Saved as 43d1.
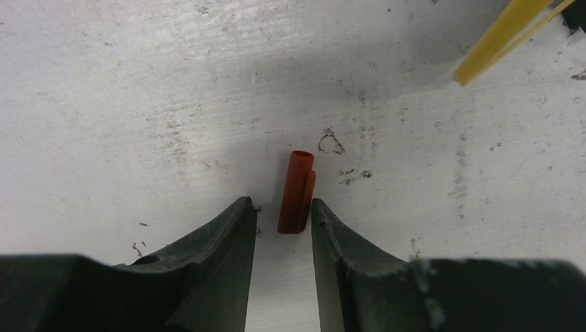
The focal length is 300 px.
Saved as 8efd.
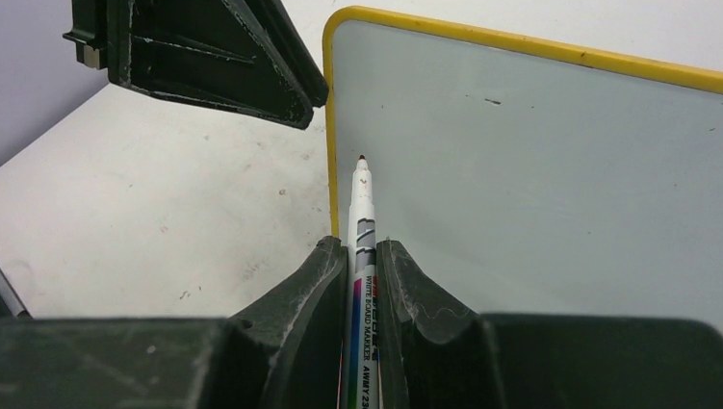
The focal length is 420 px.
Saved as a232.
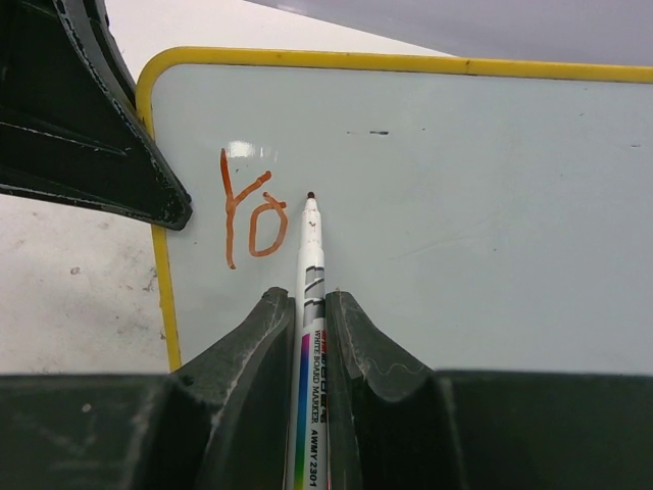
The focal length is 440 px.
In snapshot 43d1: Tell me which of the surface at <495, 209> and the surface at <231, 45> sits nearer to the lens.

Pretty sure it's the surface at <231, 45>.

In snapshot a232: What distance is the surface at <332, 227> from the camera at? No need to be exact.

About 188 millimetres from the camera.

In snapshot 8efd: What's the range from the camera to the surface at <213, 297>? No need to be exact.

Its depth is about 372 millimetres.

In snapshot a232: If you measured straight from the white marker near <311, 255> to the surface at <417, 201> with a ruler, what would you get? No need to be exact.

Around 53 millimetres.

